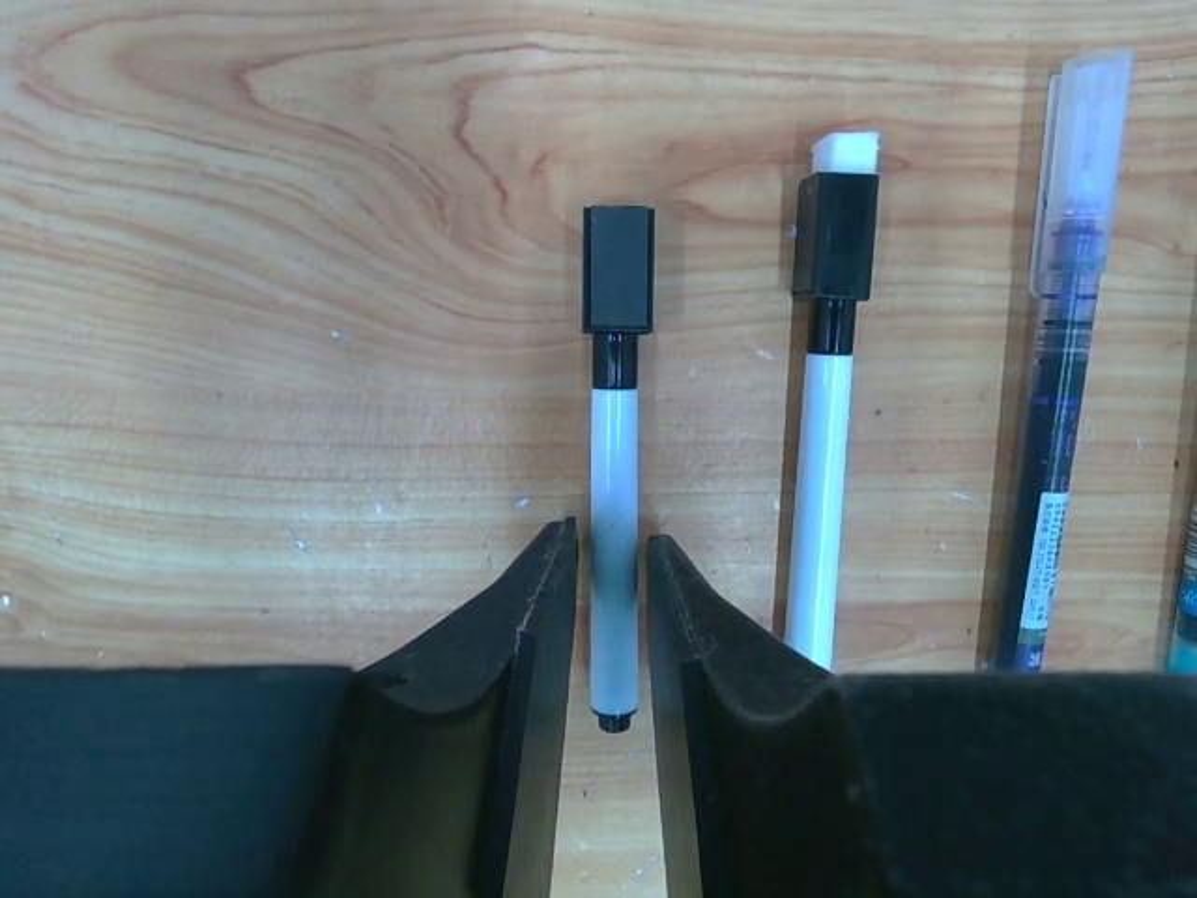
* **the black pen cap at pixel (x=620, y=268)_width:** 0.5 inches
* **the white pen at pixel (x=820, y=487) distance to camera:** 5.7 inches
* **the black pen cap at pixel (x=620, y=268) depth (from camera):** 5.1 inches
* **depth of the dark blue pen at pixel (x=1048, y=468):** 5.8 inches
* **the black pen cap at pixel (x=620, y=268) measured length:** 0.9 inches
